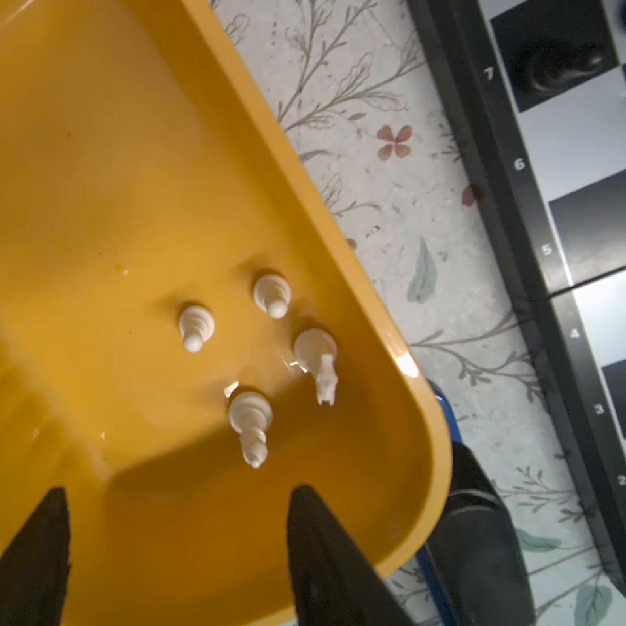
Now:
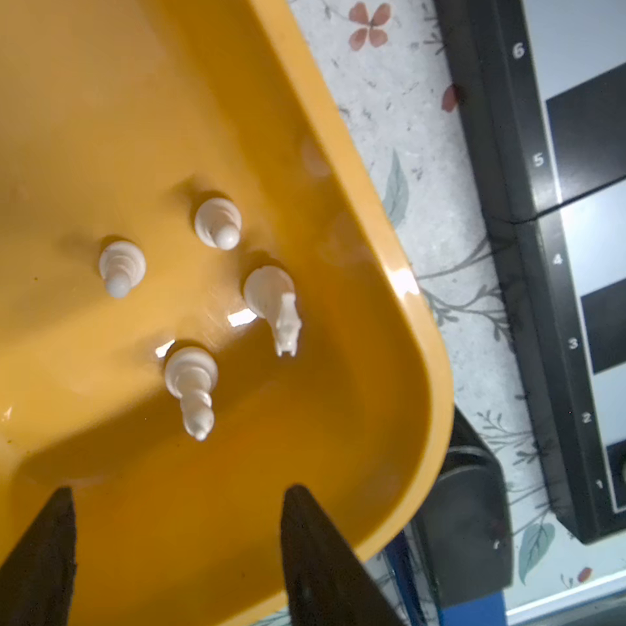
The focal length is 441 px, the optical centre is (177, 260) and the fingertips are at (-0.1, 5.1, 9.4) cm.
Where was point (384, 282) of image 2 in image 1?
[386, 351]
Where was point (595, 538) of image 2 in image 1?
out of view
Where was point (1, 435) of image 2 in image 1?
[99, 454]
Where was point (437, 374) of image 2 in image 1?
[435, 427]
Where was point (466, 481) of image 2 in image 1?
[495, 527]
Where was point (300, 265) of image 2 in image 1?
[340, 329]
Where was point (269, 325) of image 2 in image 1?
[313, 378]
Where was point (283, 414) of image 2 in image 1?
[326, 453]
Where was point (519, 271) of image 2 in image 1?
[541, 341]
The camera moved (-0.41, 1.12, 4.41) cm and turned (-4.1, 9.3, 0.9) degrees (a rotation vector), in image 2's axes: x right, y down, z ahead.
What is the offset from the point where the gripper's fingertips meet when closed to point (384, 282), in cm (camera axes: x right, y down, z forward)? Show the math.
Same point in image 1: (386, 351)
Lens distortion: small
Without the rotation = (386, 351) rotated by (4.1, -9.3, -0.9) degrees = (303, 312)
Parallax in x = 303 - 384 = -81 px
Pixels from centre = 303 - 177 = 126 px
Depth = (focal length * move right - pixels from centre * move ahead) / parallax = (441 * (-0.41) - 126 * 4.41) / (-81) = (-180.81 - 555.66) / (-81) = -736.47 / (-81) = 9.1 cm
Right of the camera = (x - centre x) * depth / focal length = (384 - 177) * 9.1 / 441 = 4.3 cm
Down from the camera = (y - centre y) * depth / focal length = (282 - 260) * 9.1 / 441 = 0.5 cm
From the fingertips = (right, down, depth) - fingertips = (4.3, 0.5, 9.1) - (-0.1, 5.1, 9.4) = (4.4, -4.6, -0.3) cm
Between the fingers? no
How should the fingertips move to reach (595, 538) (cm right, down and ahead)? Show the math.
Same point in image 1: out of view, so can't triangulate
Estimated depth ~ 18.1 cm
Right of the camera ~ 17.2 cm
Down from the camera ~ 10.7 cm
From the fingertips = (right, down, depth) - fingertips = (17.2, 10.7, 18.1) - (-0.1, 5.1, 9.4) = (17.3, 5.6, 8.7) cm
Between the fingers? no
